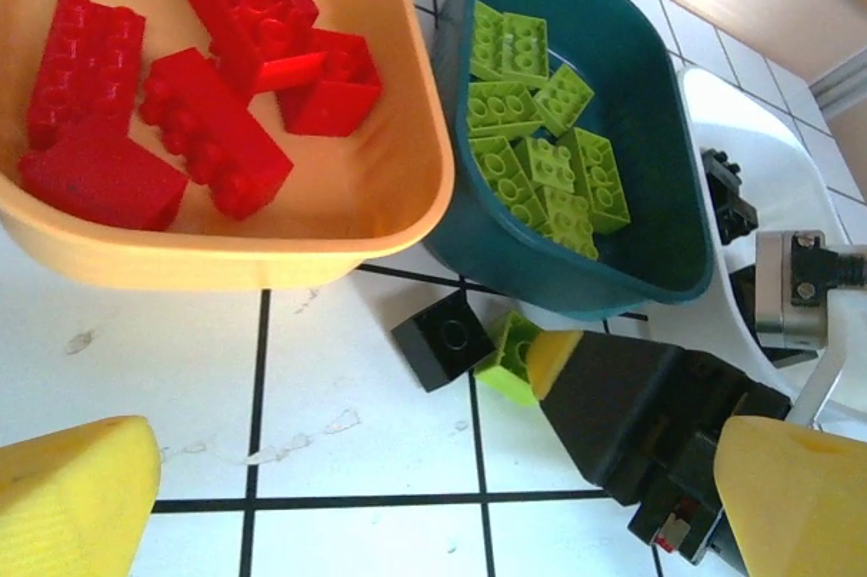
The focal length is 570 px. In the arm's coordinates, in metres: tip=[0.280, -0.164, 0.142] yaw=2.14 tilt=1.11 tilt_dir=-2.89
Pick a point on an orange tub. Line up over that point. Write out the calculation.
Orange tub: at (402, 200)
Spot straight below the gripper: (226, 517)
Error right in the picture ≈ 0.041 m
Error up in the picture ≈ 0.121 m
Picture right, in the arm's axes = (cos(yaw), sin(yaw)) = (cos(2.14), sin(2.14)) = (-0.539, 0.842)
Picture up, in the arm's axes = (-sin(yaw), cos(yaw)) = (-0.842, -0.539)
Move = error right × picture right + error up × picture up = 0.041 × (-0.539, 0.842) + 0.121 × (-0.842, -0.539) = (-0.124, -0.031) m
New position = tip + move = (0.280, -0.164) + (-0.124, -0.031) = (0.156, -0.195) m
Distance to move = √((-0.124)² + (-0.031)²) = 0.128 m
Lined up before moving (within 0.02 m)? 0.128 ≥ 0.02, so no
